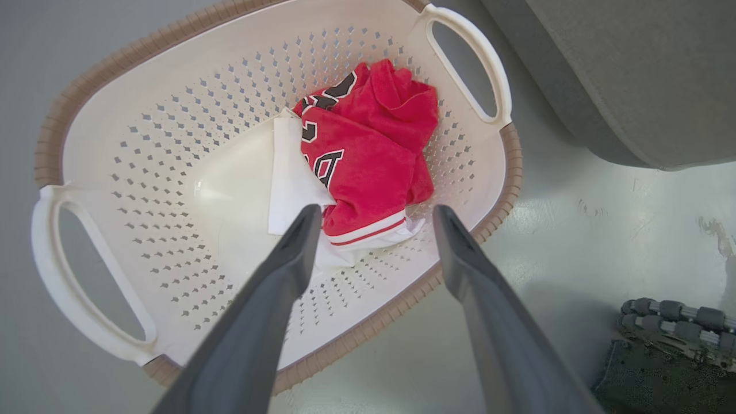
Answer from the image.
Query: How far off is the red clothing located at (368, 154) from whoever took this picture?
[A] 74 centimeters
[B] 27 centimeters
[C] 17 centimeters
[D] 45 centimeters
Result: [B] 27 centimeters
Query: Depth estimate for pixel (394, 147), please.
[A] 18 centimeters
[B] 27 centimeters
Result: [B] 27 centimeters
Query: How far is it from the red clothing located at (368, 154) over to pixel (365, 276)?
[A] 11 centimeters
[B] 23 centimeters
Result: [A] 11 centimeters
